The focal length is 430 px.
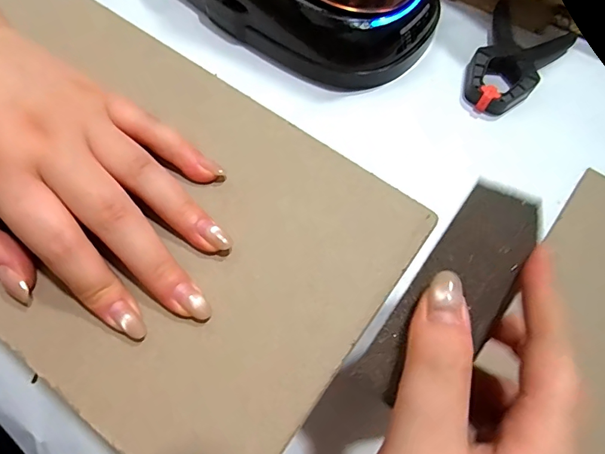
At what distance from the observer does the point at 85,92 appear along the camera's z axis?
0.206 m

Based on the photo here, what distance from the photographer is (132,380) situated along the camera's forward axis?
0.603ft

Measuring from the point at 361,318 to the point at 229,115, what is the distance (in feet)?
0.420

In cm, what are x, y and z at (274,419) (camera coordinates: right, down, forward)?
(-1.2, 8.0, 17.9)

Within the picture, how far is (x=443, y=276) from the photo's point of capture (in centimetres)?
16.3

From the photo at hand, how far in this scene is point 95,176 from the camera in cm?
18.6

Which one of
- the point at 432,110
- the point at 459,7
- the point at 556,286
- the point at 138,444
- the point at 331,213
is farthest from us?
the point at 459,7

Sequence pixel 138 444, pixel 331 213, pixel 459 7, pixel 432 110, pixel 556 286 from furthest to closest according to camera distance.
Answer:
pixel 459 7 → pixel 432 110 → pixel 556 286 → pixel 331 213 → pixel 138 444

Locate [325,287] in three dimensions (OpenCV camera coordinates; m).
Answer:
(0.011, 0.028, 0.200)

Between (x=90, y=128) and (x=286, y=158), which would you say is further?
(x=286, y=158)

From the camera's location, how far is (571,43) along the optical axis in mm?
385

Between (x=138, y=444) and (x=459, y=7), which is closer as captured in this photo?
(x=138, y=444)

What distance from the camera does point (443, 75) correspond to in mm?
381

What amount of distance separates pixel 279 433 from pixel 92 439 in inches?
6.77

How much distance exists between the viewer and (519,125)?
366 mm

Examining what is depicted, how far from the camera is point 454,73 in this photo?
382 mm

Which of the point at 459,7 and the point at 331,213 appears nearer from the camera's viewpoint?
the point at 331,213

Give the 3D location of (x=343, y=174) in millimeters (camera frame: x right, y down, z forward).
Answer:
(21, -27, 220)

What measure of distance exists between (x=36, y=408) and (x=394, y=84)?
37.1 centimetres

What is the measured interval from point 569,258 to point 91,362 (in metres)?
0.322

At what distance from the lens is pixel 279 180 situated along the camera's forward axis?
22.0cm

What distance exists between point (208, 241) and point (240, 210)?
2.5cm

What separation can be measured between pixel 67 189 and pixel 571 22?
44.7 centimetres
